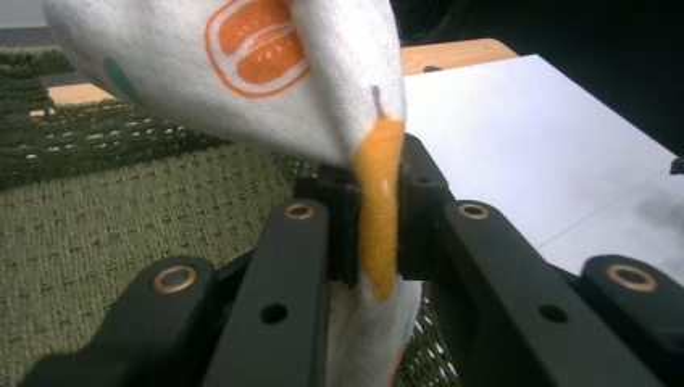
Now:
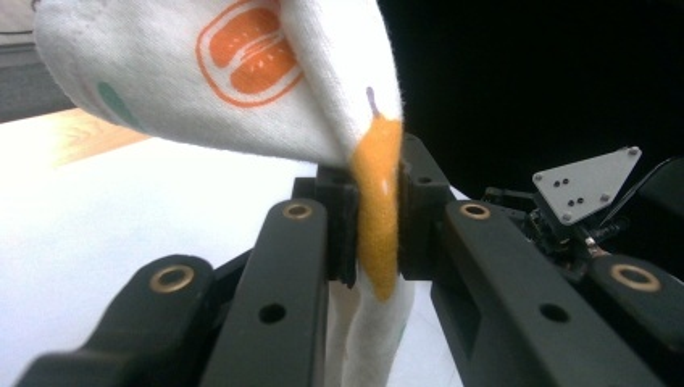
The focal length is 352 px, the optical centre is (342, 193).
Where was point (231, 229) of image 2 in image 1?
[485, 136]
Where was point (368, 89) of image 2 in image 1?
moved
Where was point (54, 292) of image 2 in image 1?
hidden
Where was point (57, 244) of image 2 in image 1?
hidden
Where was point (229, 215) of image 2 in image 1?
[483, 127]
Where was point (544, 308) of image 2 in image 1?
on the gripper
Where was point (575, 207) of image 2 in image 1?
out of view
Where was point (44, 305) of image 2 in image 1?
hidden
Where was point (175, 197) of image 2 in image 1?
[447, 109]
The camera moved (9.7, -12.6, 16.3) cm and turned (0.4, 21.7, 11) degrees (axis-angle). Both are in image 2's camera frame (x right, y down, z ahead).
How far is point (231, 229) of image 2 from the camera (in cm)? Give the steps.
Same point in image 1: (485, 136)
Lens distortion: small
With the camera's turn undone = (485, 136) rotated by (-0.4, -21.7, -11) degrees = (333, 130)
Shift in x = 333 - 231 = 102 px
Pixels from centre = 333 - 342 = -9 px
Depth = (focal length * move right - pixels from centre * move ahead) / shift = (352 * 9.7 - (-9) * 16.3) / 102 = (3414.4 - (-146.7)) / 102 = 3561.1 / 102 = 34.9 cm
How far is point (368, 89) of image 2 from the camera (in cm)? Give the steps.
Same point in image 1: it moved, so can't triangulate
Estimated depth: about 9.1 cm
